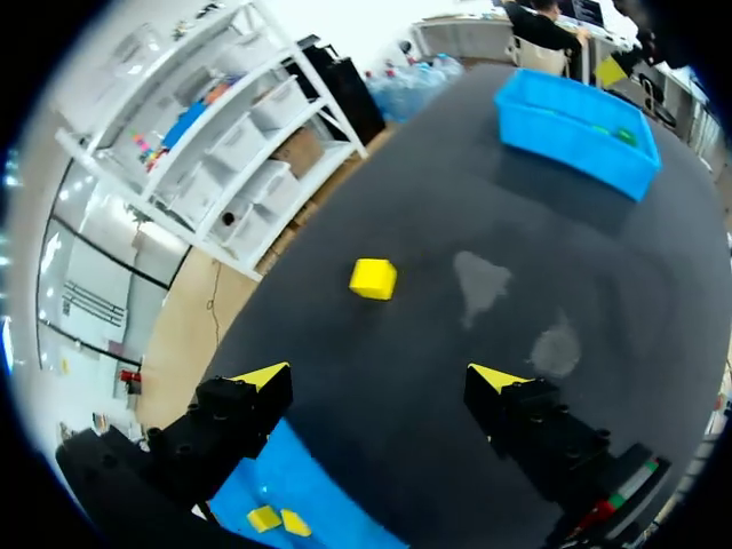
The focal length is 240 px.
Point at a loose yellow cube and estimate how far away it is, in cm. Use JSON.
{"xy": [374, 278], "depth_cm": 22.6}
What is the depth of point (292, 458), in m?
0.179
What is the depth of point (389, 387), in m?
0.208
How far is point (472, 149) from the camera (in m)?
0.285
